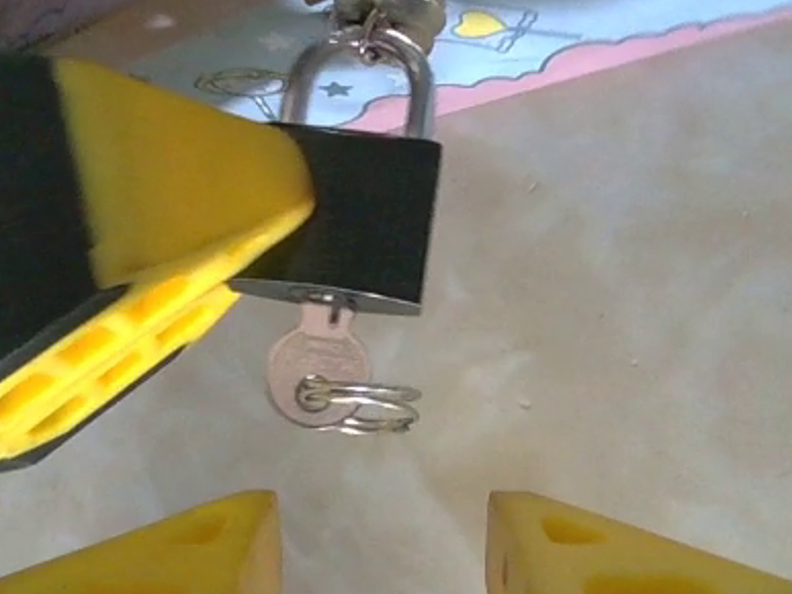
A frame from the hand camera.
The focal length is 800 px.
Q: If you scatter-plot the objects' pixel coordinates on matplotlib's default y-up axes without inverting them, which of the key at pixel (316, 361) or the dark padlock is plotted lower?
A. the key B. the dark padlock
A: B
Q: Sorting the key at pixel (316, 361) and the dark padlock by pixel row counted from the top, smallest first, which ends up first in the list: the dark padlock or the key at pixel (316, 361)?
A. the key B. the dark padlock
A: B
